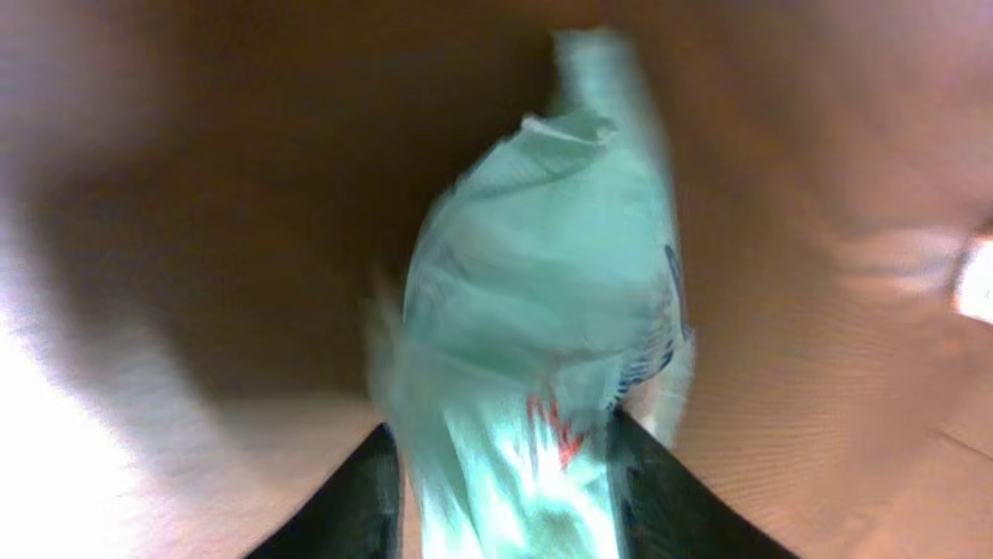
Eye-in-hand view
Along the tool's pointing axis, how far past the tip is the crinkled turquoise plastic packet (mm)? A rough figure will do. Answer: 8 mm
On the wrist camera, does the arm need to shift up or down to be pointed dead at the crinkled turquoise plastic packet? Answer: up
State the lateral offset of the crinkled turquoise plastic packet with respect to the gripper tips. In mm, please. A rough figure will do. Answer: 8 mm to the right
